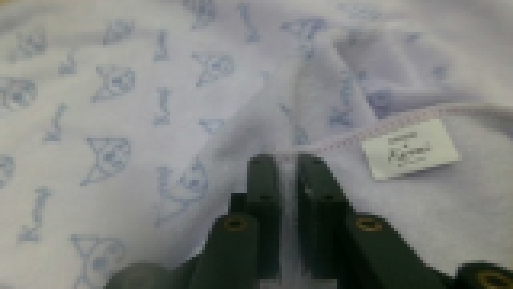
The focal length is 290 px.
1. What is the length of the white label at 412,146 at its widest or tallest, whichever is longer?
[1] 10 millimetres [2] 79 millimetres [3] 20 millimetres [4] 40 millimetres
4
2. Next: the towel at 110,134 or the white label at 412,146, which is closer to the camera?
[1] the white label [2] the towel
1
